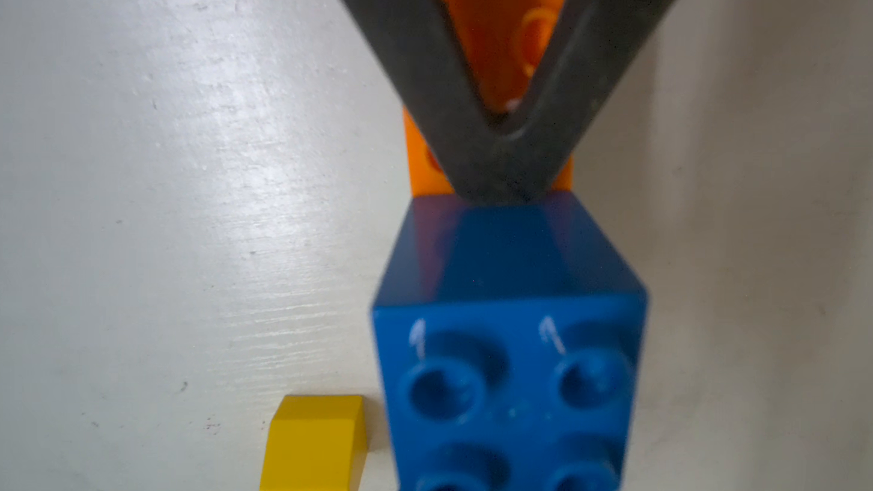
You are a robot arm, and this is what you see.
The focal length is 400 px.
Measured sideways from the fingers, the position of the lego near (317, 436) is 0.069 meters left.
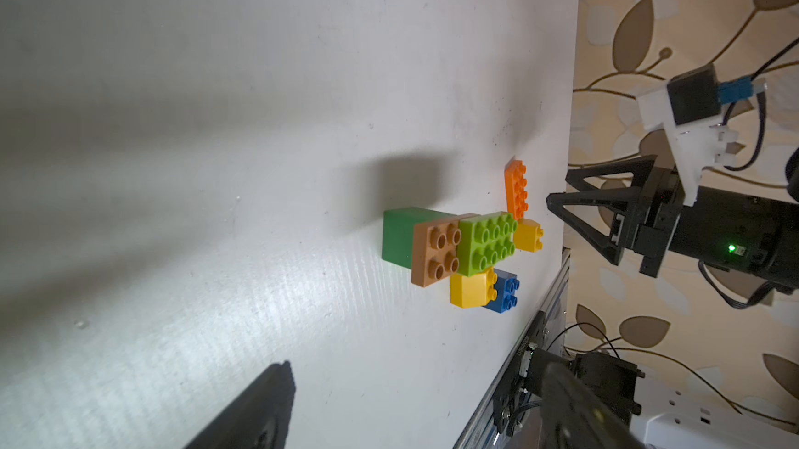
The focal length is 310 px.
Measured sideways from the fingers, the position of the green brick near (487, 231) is 0.042 meters right.
